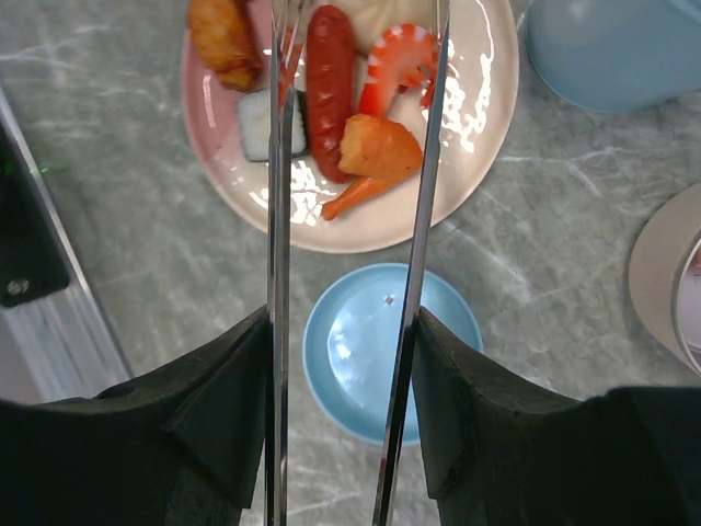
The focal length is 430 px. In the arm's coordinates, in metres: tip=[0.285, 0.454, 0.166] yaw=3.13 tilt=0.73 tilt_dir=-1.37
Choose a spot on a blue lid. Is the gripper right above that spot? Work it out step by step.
Blue lid: pixel (352, 333)
Spot straight below the gripper: (394, 254)
Error right in the image ≈ -0.027 m
Error up in the image ≈ -0.054 m
Image right, in the arm's axes = (cos(yaw), sin(yaw)) = (cos(3.13), sin(3.13)) = (-1.000, 0.012)
Image up, in the arm's axes = (-sin(yaw), cos(yaw)) = (-0.012, -1.000)
Move = error right × image right + error up × image up = -0.027 × (-1.000, 0.012) + (-0.054) × (-0.012, -1.000) = (0.028, 0.054) m
Goal = tip + move = (0.285, 0.454) + (0.028, 0.054) = (0.313, 0.508) m
Distance to move = √(0.028² + 0.054²) = 0.061 m
Lined up (within 0.02 m)? 0.061 ≥ 0.02, so no
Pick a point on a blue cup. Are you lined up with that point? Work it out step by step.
Blue cup: pixel (609, 55)
Spot straight below the gripper: (394, 254)
Error right in the image ≈ 0.097 m
Error up in the image ≈ 0.095 m
Image right, in the arm's axes = (cos(yaw), sin(yaw)) = (cos(3.13), sin(3.13)) = (-1.000, 0.012)
Image up, in the arm's axes = (-sin(yaw), cos(yaw)) = (-0.012, -1.000)
Move = error right × image right + error up × image up = 0.097 × (-1.000, 0.012) + 0.095 × (-0.012, -1.000) = (-0.098, -0.094) m
Goal = tip + move = (0.285, 0.454) + (-0.098, -0.094) = (0.187, 0.360) m
Distance to move = √((-0.098)² + (-0.094)²) = 0.136 m
Lined up (within 0.02 m)? 0.136 ≥ 0.02, so no
